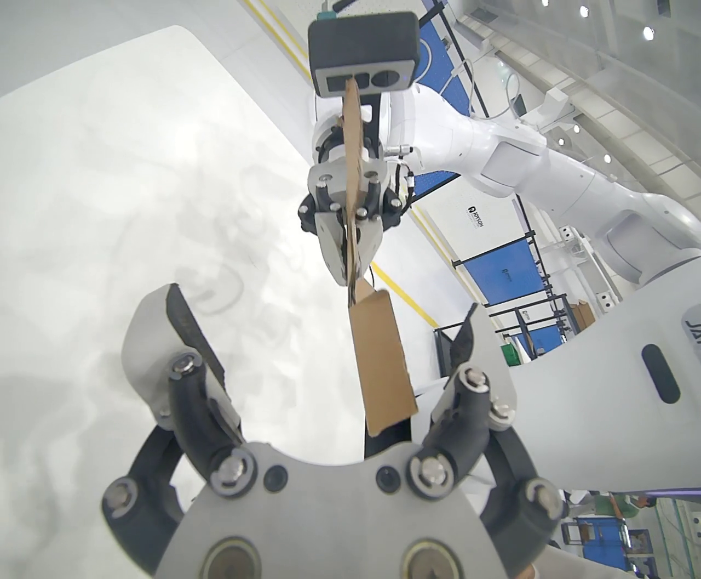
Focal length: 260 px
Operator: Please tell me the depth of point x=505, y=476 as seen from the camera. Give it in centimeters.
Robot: 7.1 centimeters
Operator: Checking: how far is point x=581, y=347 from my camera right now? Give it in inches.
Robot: 14.7 inches
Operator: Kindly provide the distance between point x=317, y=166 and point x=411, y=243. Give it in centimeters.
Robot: 287.3 centimeters
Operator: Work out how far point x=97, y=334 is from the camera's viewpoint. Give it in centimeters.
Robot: 21.5 centimeters
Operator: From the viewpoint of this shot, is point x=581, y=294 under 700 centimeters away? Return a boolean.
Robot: true
